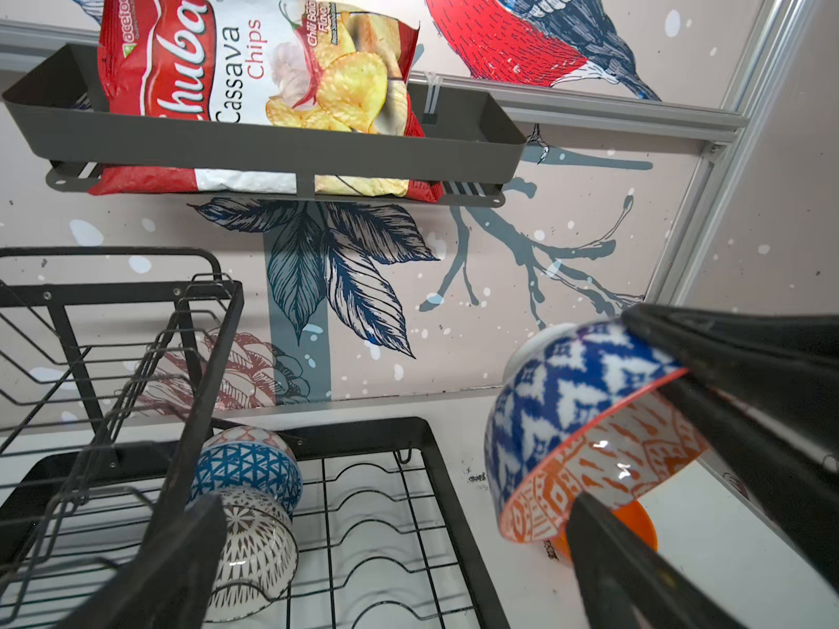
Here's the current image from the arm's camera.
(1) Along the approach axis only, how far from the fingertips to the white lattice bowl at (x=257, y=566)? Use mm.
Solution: 130
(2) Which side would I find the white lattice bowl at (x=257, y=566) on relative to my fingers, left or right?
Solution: left
